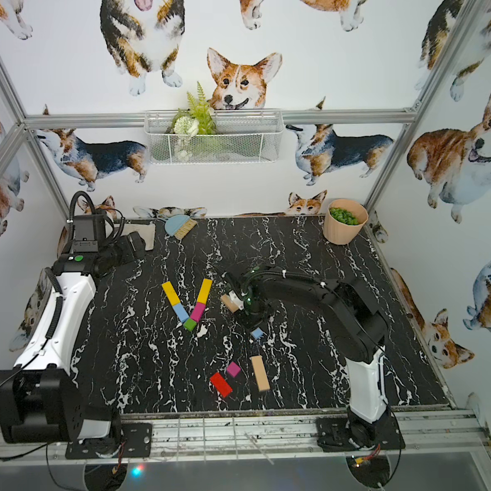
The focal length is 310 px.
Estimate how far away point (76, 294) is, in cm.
51.8
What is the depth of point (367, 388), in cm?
59.7
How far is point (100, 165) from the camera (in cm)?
107.8
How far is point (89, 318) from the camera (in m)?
0.968
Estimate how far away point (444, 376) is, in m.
0.897
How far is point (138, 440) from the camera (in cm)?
75.4
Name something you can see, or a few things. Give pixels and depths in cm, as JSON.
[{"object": "magenta rectangular block", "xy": [198, 310], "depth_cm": 98.5}, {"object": "red block", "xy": [221, 384], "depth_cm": 81.8}, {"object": "long yellow block", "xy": [206, 284], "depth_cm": 104.2}, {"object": "short yellow block", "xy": [172, 296], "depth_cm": 100.4}, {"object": "white wire basket", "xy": [242, 136], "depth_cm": 86.1}, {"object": "beige work glove", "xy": [147, 231], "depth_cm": 120.7}]
